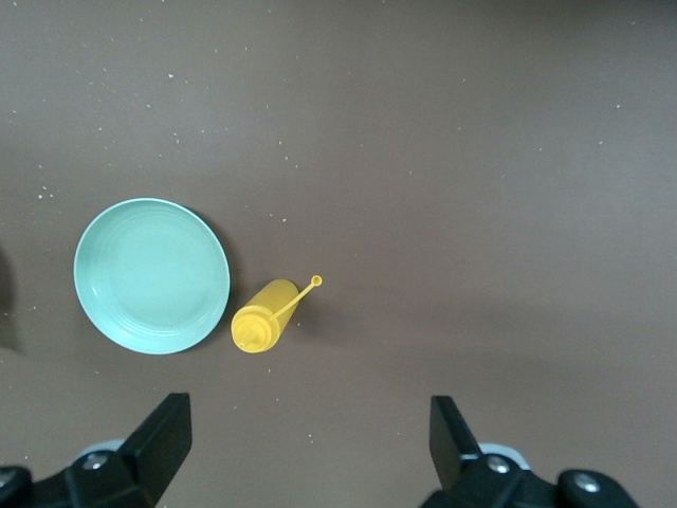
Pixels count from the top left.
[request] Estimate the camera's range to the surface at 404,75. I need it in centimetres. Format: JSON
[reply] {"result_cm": 49.1}
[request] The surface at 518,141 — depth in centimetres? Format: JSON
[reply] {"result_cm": 49.7}
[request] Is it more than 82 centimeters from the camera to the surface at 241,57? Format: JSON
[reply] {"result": false}
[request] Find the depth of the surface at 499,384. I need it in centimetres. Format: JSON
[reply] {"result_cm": 54.0}
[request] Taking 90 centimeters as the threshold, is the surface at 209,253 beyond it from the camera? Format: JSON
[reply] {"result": false}
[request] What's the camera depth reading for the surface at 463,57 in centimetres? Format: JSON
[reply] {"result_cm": 48.6}
